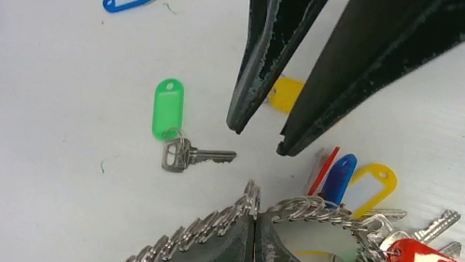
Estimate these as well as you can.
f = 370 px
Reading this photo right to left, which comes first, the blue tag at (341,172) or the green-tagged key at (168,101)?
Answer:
the blue tag
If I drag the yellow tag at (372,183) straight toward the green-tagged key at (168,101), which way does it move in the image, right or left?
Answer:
left
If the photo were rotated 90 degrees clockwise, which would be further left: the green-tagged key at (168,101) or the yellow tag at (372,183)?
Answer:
the yellow tag
